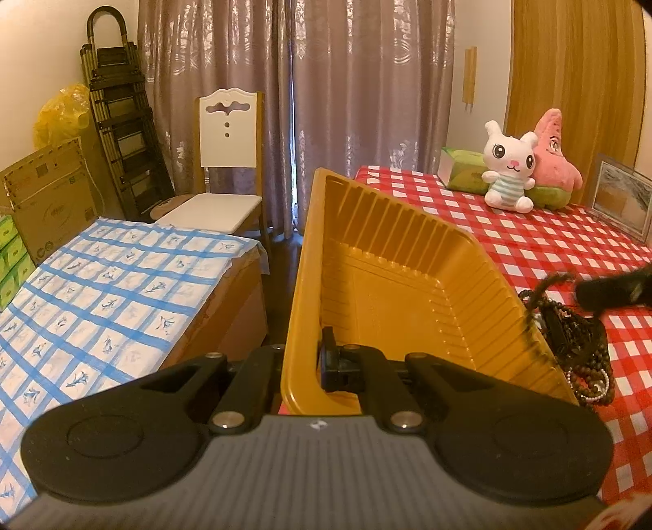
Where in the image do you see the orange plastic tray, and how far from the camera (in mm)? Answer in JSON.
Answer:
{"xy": [391, 285], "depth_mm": 291}

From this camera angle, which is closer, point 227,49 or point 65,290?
point 65,290

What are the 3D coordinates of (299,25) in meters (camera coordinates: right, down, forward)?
(-0.095, -1.150, 1.181)

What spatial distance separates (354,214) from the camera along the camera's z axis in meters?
0.307

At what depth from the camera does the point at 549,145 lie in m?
0.509

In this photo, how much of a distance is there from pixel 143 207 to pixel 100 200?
13.80 inches

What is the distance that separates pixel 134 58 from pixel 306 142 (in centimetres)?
134.4

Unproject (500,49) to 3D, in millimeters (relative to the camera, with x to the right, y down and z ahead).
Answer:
(476, -544, 545)

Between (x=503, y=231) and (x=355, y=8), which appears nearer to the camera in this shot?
(x=503, y=231)

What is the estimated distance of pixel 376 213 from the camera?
30.7 centimetres

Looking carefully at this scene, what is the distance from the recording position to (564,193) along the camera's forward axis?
1.686 ft

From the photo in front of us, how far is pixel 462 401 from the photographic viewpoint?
0.061m

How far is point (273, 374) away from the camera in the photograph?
0.087m

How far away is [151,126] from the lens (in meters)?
1.676

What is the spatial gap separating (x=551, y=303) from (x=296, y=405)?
1.072ft

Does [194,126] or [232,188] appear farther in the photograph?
[232,188]

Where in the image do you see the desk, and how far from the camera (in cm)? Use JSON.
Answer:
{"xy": [529, 240], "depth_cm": 44.2}

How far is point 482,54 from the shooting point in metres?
0.691

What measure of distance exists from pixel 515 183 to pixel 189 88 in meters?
1.735
